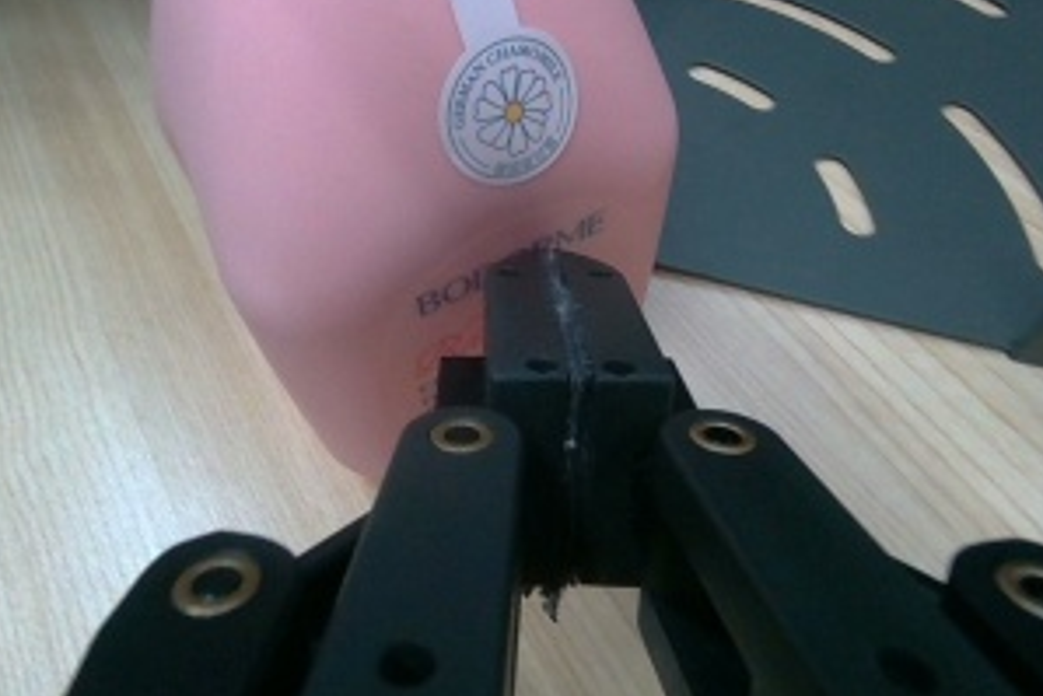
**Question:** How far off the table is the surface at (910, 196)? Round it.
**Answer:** 0 cm.

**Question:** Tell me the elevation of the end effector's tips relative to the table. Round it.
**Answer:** 5 cm.

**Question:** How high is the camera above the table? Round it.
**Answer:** 14 cm.

